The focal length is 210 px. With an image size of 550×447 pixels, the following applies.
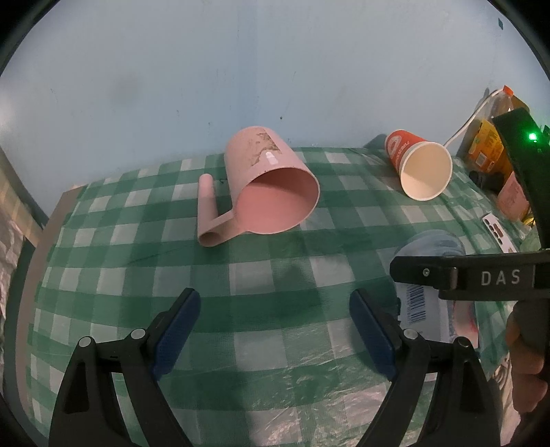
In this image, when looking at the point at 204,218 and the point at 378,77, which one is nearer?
the point at 204,218

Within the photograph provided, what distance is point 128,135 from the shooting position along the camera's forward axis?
22.9 cm

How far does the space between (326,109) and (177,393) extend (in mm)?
365

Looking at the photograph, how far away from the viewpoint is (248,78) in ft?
0.708

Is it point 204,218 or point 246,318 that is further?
point 204,218

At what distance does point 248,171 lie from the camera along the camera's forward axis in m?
0.154

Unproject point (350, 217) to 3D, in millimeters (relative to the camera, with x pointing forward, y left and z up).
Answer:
(216, -83, 14)

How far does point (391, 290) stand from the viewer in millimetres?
163

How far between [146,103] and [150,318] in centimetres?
25.7

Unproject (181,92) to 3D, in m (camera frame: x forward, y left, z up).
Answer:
(0.209, 0.117, 0.176)

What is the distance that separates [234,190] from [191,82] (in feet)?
0.579

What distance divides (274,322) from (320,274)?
0.056m

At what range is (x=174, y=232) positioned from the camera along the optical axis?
0.640 ft

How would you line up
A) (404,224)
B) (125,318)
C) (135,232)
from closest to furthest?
(125,318)
(135,232)
(404,224)

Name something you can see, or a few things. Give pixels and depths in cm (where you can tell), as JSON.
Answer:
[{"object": "green checked tablecloth", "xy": [275, 285], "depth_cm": 16.6}, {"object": "orange paper cup", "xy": [421, 165], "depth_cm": 24.8}, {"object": "bottle", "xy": [488, 144]}, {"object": "pink mug", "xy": [272, 186], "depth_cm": 22.6}]

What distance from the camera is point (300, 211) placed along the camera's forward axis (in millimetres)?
198

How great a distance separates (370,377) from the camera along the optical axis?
117 millimetres

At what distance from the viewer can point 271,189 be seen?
0.224 meters
